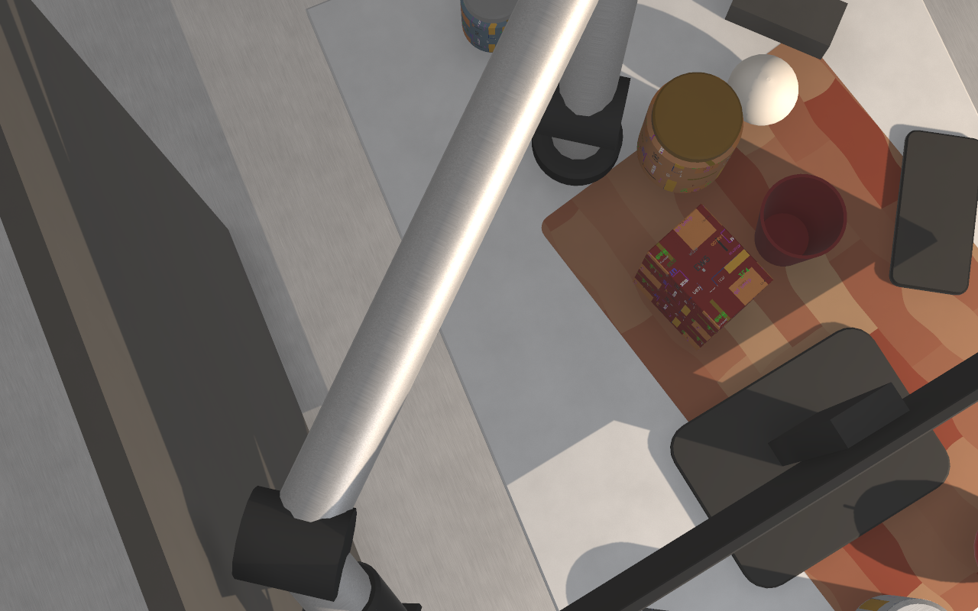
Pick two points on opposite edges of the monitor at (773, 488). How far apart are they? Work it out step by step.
Real span ≈ 16.9 cm
Edge pixels: (720, 402), (818, 561)
Span in pixels = √((818 − 720)² + (561 − 402)²) = 187 px
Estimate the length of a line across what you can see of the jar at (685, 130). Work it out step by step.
Real span ≈ 8.3 cm
Edge pixels: (647, 111), (731, 153)
Span in pixels = √((731 − 647)² + (153 − 111)²) = 94 px
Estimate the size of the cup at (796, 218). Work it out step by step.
Real span ≈ 8.2 cm
Edge pixels: (755, 232), (843, 203)
Span in pixels = √((843 − 755)² + (232 − 203)²) = 93 px
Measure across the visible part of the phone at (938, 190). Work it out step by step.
Real span ≈ 15.2 cm
Edge pixels: (927, 290), (945, 135)
Span in pixels = √((945 − 927)² + (290 − 135)²) = 156 px
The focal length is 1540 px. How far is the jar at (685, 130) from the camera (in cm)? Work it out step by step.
Distance = focal length × real span ÷ span in pixels = 1540 × 8.3 ÷ 94 = 136.0 cm
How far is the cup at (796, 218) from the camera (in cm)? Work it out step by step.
Distance = focal length × real span ÷ span in pixels = 1540 × 8.2 ÷ 93 = 135.8 cm
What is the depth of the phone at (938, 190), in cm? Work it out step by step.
Distance = focal length × real span ÷ span in pixels = 1540 × 15.2 ÷ 156 = 150.1 cm
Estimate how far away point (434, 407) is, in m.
2.153
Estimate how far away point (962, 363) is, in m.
1.337
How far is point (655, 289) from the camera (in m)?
1.388
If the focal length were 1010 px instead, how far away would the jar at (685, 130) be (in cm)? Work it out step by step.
Distance = focal length × real span ÷ span in pixels = 1010 × 8.3 ÷ 94 = 89.2 cm
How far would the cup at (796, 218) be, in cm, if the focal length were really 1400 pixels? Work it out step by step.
Distance = focal length × real span ÷ span in pixels = 1400 × 8.2 ÷ 93 = 123.4 cm
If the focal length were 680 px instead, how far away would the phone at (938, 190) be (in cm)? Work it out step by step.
Distance = focal length × real span ÷ span in pixels = 680 × 15.2 ÷ 156 = 66.3 cm
